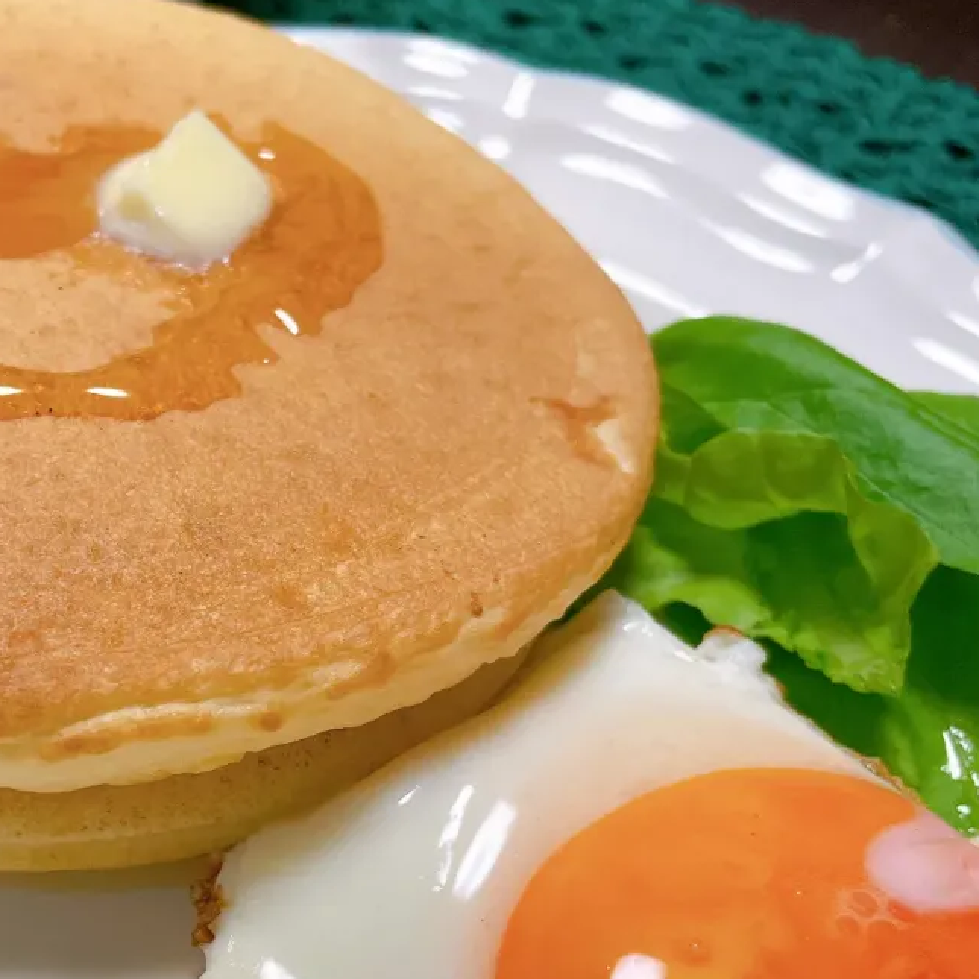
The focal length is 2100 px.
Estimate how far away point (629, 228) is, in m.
0.28
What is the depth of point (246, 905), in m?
0.20
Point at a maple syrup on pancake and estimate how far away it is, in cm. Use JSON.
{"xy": [20, 220], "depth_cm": 21.9}
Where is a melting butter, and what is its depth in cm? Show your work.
Pixel: (185, 196)
Edges: (97, 214), (269, 181)
Size in pixels = √((269 - 97)² + (214 - 181)²) = 175 px
True size ≈ 1.8 cm
Distance from the camera = focal length × true size / size in pixels = 2100 × 1.8 / 175 = 21.6 cm
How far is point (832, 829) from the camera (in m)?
0.19
